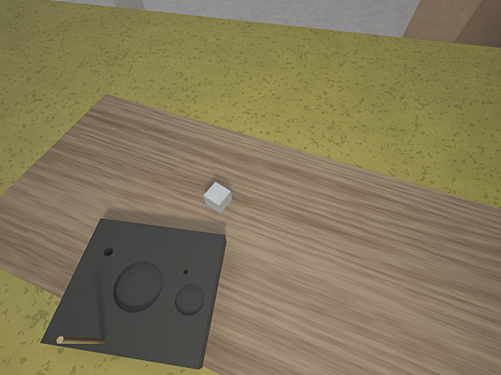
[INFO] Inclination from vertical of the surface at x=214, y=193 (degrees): 90
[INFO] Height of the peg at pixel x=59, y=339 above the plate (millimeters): 62
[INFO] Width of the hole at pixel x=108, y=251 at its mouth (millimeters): 10
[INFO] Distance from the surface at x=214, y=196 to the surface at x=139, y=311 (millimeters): 140
